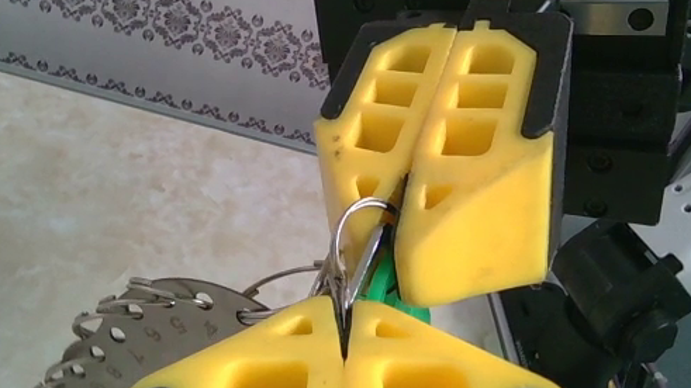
how far sideways is the spot @ (393, 288) from the tool tip
Use metres.
Answer:
Right: 0.009 meters.
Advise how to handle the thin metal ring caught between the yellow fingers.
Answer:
Grip it gently but securely so that it doesn't bend or slip out.
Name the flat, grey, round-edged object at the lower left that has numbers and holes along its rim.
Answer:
A numbered metal disc with rings
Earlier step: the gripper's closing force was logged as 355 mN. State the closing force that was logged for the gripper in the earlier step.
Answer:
The logged closing force was 355 mN.
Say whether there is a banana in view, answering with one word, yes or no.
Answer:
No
Forward gap along the gripper's pointing direction between gripper tips and the spot @ (393, 288) (metres)?
Answer:
0.011 meters.
